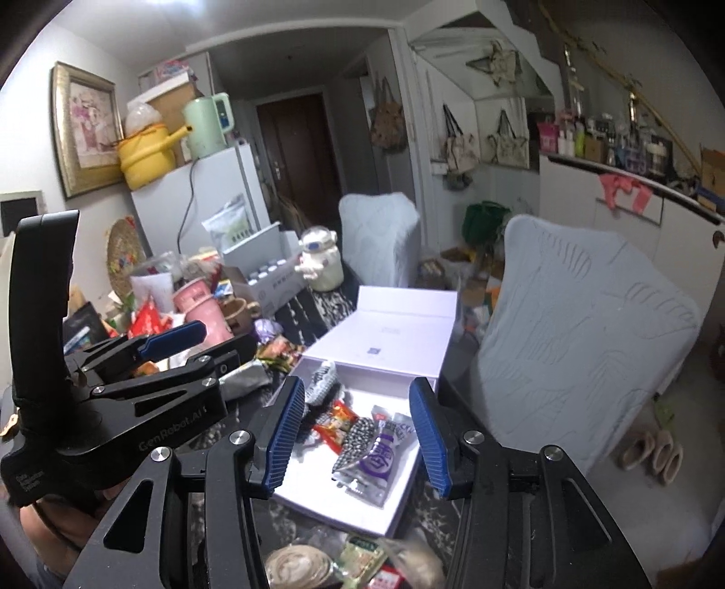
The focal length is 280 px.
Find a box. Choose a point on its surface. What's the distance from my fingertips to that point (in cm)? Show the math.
Where the fingertips would meet: at (359, 385), depth ~ 12.9 cm
Box: at (273, 291), depth ~ 67.2 cm
Ahead = object depth - fingertip depth = 67.2 - 12.9 = 54.3 cm
Right of the fingertips ~ -20.9 cm
Down from the fingertips ~ -8.0 cm
Total distance = sqrt(ahead**2 + right**2 + down**2) = sqrt(54.3**2 + (-20.9)**2 + (-8.0)**2) = 58.7 cm
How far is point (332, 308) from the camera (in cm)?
66.4
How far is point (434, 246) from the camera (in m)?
2.096
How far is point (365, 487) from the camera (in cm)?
28.0
